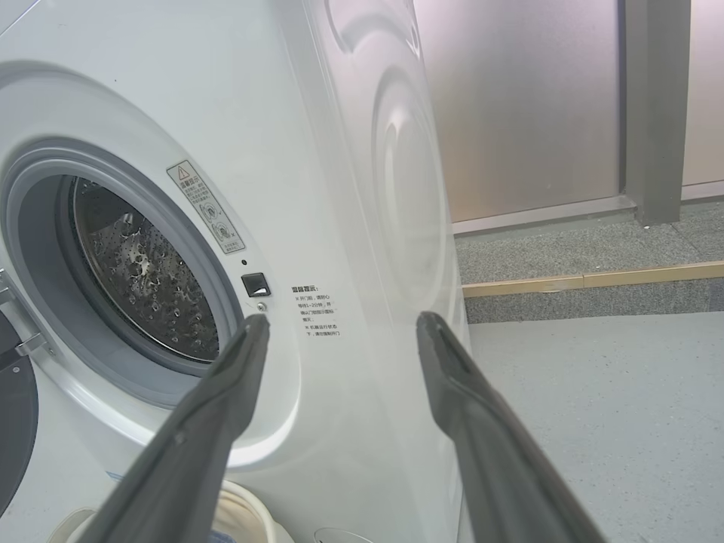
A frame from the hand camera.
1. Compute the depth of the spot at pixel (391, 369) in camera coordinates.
33.3 centimeters
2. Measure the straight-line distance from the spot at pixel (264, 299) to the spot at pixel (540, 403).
63.0 centimeters
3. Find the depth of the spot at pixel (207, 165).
26.3 centimeters
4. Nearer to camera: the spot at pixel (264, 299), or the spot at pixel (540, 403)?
The spot at pixel (264, 299)
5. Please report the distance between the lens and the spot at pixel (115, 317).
52.7 centimeters
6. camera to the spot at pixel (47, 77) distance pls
28.2 centimeters
